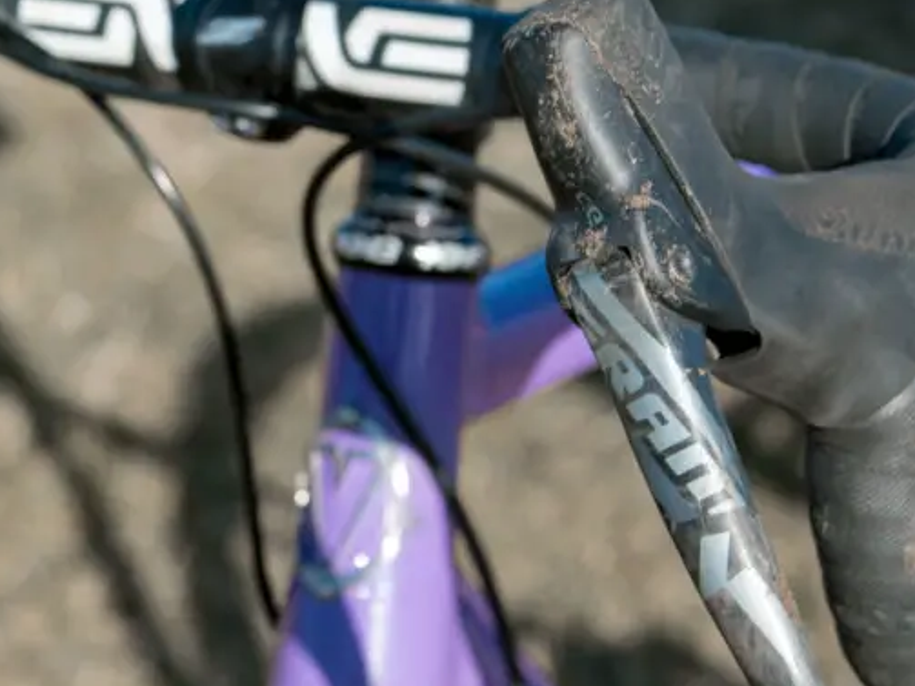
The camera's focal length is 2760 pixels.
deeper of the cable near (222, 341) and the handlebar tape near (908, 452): The cable.
